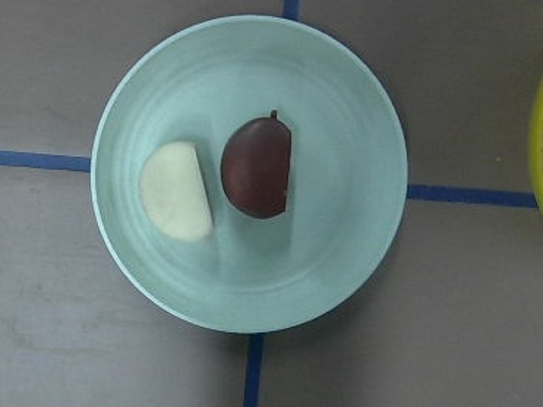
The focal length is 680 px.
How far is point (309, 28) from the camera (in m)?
0.415
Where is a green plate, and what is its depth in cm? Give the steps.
Pixel: (265, 274)
Opposite edges: (91, 174), (406, 174)
Apparent span = 406 - 91 = 315 px
Physical span ≈ 19.9 cm
Distance from the camera = focal length · physical span / apparent span = 680 · 19.9 / 315 = 43.0 cm
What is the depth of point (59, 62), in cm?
44.4
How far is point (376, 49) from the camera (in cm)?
44.0
